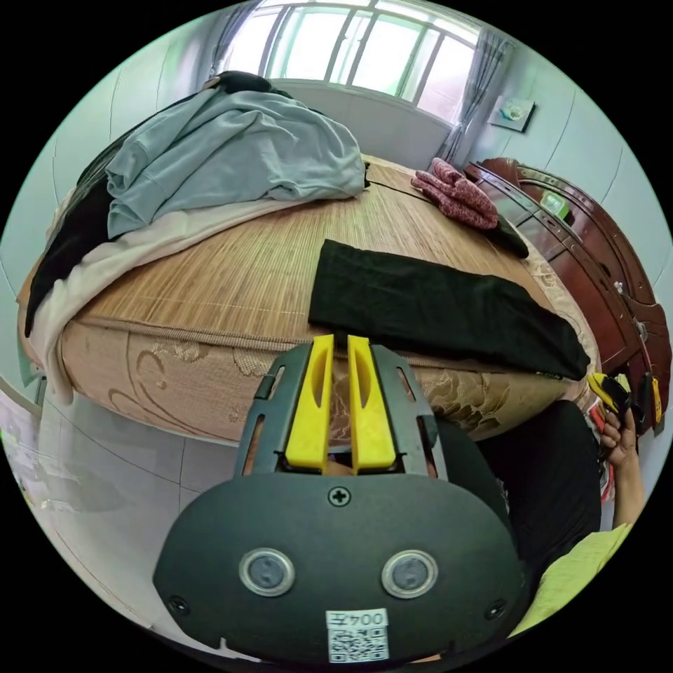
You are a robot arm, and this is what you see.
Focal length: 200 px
The spot at pixel (347, 243) sits 37cm from the camera.
The distance from the camera to the spot at pixel (481, 269) is 48cm.
The depth of the spot at pixel (350, 201) is 52cm.
The distance of the spot at pixel (406, 298) from the spot at pixel (207, 371) is about 29cm.
The segment joining the spot at pixel (264, 231) and the spot at pixel (481, 269) has a length of 59cm.
The spot at pixel (207, 371) lies at roughly 19cm from the camera.
From the viewpoint of this photo, the spot at pixel (406, 298) is 29cm away.
